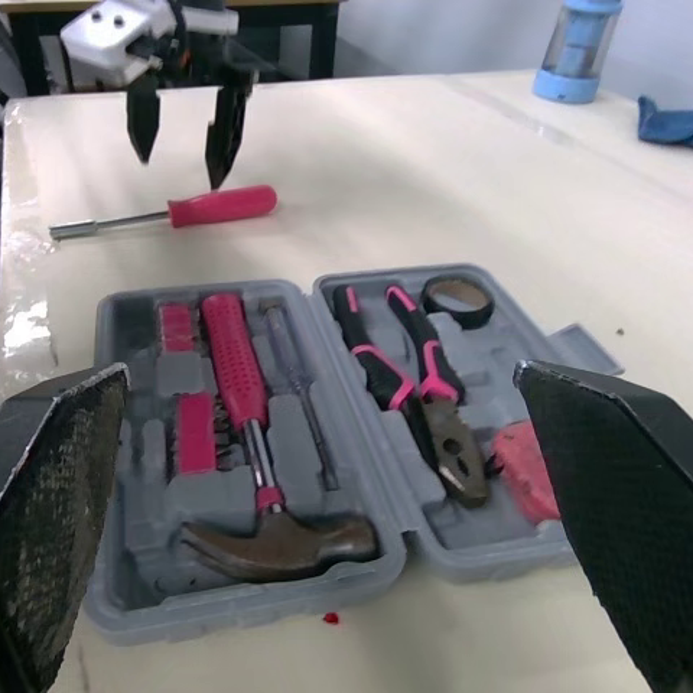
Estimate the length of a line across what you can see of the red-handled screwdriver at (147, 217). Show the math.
Real size ≈ 17.7 cm
Edge pixels: (49, 232), (276, 198)
Size in the image = √((276 − 49)² + (232 − 198)²) = 230 px
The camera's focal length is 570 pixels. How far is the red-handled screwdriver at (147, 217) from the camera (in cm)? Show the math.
Depth = focal length × real size / size in the image = 570 × 17.7 / 230 = 43.9 cm
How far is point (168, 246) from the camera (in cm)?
42.1
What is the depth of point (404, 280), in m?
0.352
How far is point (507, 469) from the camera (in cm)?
24.9
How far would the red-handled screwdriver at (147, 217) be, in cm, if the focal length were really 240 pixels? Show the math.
Depth = focal length × real size / size in the image = 240 × 17.7 / 230 = 18.5 cm
